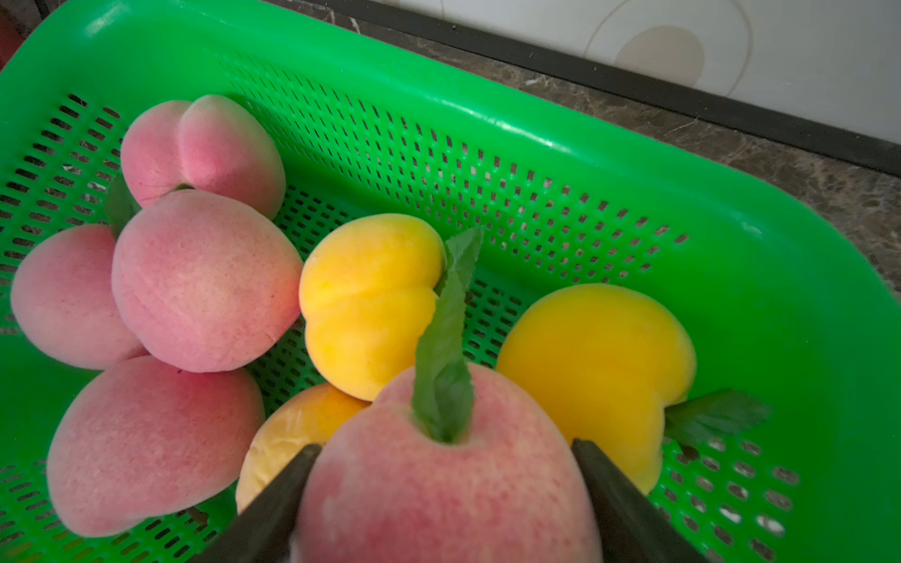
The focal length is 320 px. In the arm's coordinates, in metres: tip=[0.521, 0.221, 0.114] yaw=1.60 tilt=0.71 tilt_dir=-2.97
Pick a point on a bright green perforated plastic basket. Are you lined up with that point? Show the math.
Bright green perforated plastic basket: pixel (395, 133)
Spot straight below the gripper: (450, 458)
Gap right in the picture ~ -0.028 m
Gap up in the picture ~ 0.122 m
Picture right, in the arm's axes = (cos(yaw), sin(yaw)) = (cos(1.60), sin(1.60)) = (-0.029, 1.000)
Picture up, in the arm's axes = (-sin(yaw), cos(yaw)) = (-1.000, -0.029)
Move = gap right * picture right + gap up * picture up = -0.028 * (-0.029, 1.000) + 0.122 * (-1.000, -0.029) = (-0.121, -0.032) m
Goal = tip + move = (0.521, 0.221) + (-0.121, -0.032) = (0.400, 0.189) m
Distance to move = sqrt((-0.121)**2 + (-0.032)**2) = 0.125 m
Lined up (within 0.02 m)? 0.125 >= 0.02, so no
